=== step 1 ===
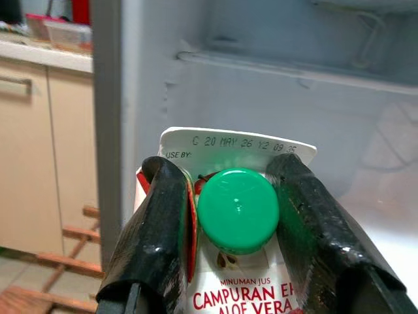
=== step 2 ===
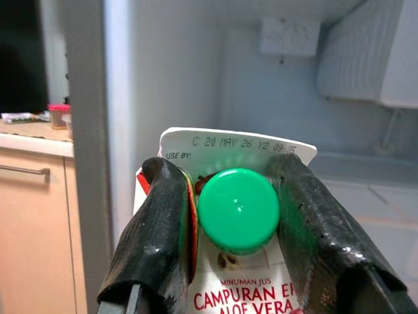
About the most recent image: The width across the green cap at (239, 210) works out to 1.0 inches.
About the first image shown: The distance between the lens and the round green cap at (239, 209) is 3.3 inches.
